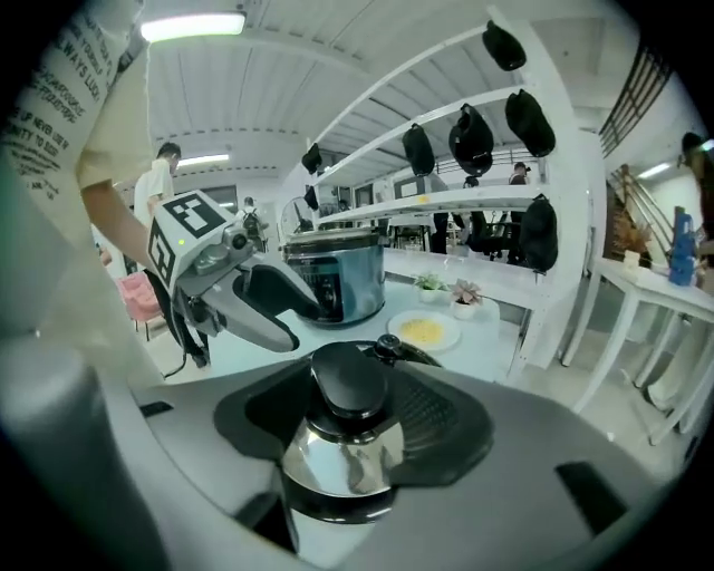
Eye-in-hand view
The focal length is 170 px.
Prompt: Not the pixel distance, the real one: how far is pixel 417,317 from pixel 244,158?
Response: 4915 mm.

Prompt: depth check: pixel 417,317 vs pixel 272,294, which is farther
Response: Pixel 417,317.

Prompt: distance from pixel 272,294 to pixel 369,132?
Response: 1901 mm.

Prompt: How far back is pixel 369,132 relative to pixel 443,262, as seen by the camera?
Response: 258 mm.

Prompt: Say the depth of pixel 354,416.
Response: 110 mm.

